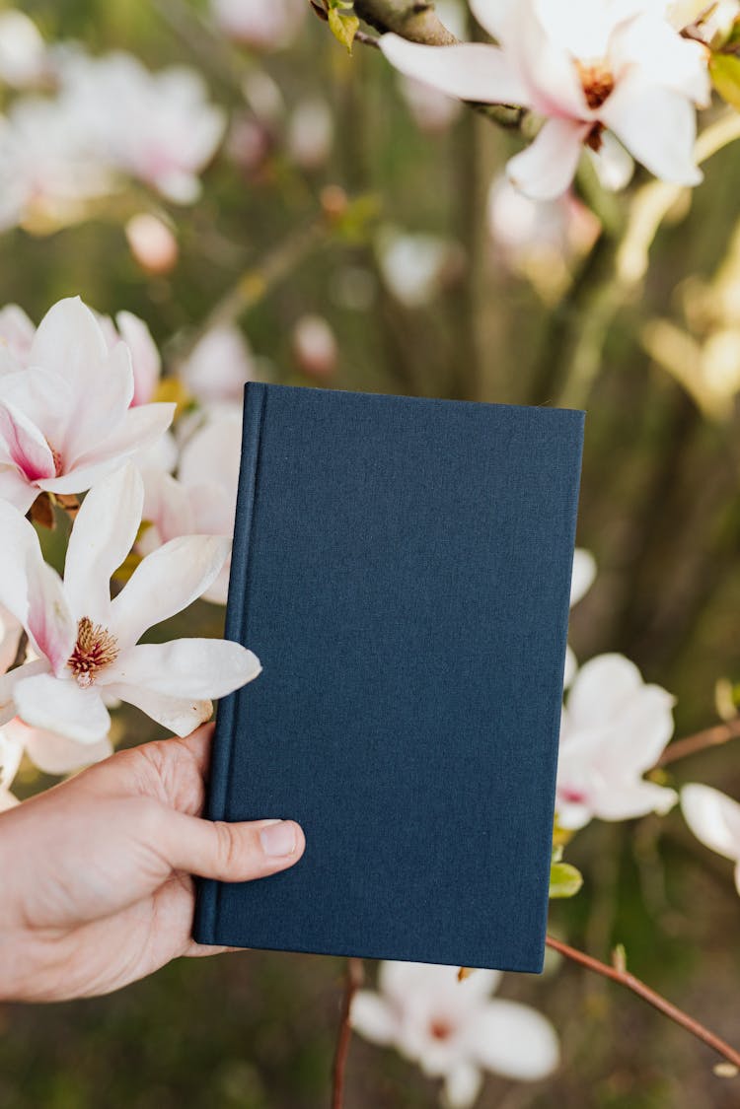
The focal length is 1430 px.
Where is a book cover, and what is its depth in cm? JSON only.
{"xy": [399, 675], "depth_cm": 53.4}
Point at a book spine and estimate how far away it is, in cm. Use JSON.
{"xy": [238, 635], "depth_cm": 53.2}
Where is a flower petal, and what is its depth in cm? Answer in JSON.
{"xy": [103, 542], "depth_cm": 49.4}
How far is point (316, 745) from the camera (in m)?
0.53
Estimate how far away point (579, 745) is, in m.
0.57
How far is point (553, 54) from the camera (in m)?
0.46
